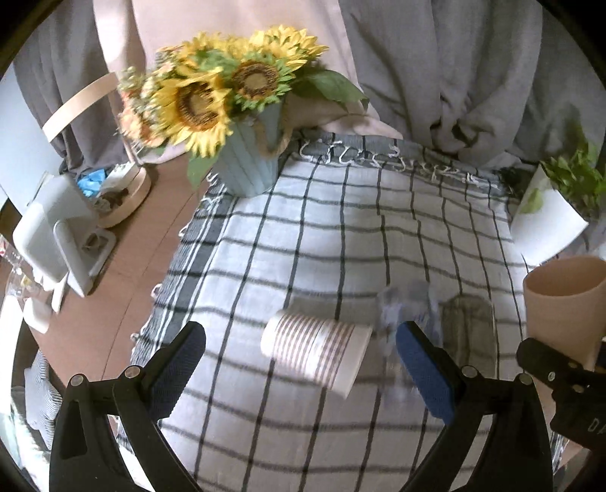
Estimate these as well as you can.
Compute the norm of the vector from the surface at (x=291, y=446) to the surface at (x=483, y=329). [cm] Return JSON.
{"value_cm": 28.0}

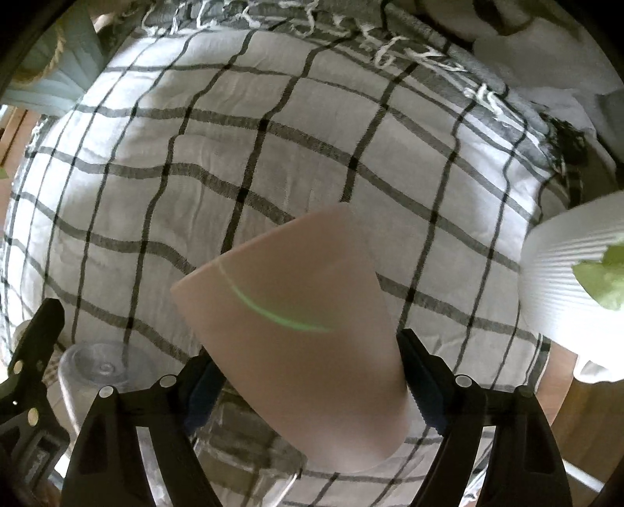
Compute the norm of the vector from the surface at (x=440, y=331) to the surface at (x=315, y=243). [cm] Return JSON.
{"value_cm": 12.7}

